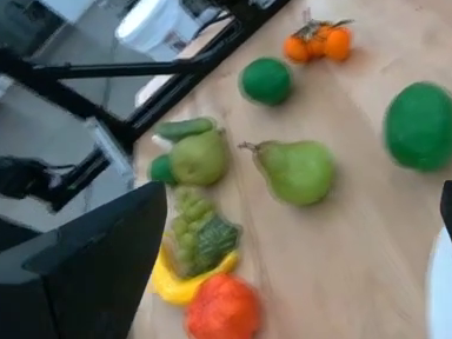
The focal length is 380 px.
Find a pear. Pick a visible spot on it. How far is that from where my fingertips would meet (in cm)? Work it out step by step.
Where the fingertips would meet: at (303, 195), depth ≈ 10.9 cm
Pear: at (294, 164), depth ≈ 39.6 cm
Ahead = object depth - fingertip depth = 39.6 - 10.9 = 28.7 cm
Right of the fingertips ≈ 1.9 cm
Down from the fingertips ≈ 1.6 cm
Straight-line distance = √(ahead² + right² + down²) = √(28.7² + 1.9² + 1.6²) = 28.8 cm
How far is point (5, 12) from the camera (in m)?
4.89
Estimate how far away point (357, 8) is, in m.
0.57
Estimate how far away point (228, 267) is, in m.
0.44
